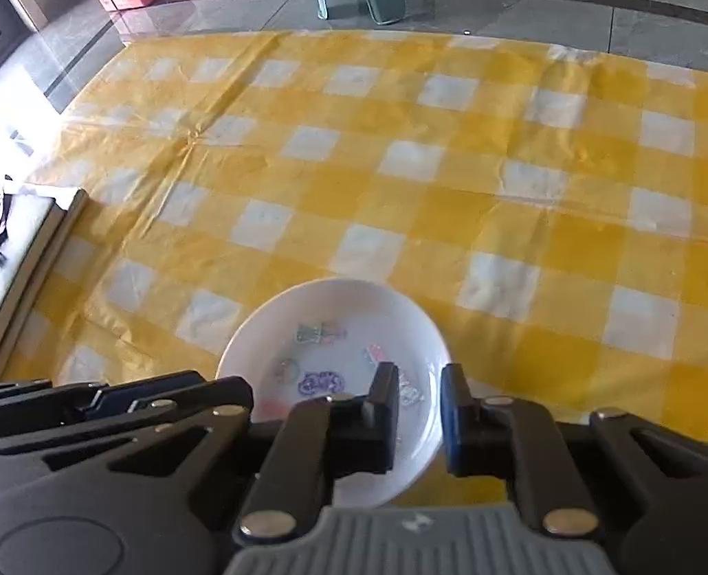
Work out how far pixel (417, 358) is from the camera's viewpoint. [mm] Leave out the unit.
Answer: 186
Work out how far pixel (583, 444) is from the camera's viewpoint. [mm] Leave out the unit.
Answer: 78
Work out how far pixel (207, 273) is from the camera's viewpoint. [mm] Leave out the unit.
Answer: 253
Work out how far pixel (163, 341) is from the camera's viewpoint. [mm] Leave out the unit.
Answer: 241
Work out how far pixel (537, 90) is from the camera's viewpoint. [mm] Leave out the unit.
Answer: 254
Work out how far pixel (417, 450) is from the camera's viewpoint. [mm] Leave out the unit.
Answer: 172
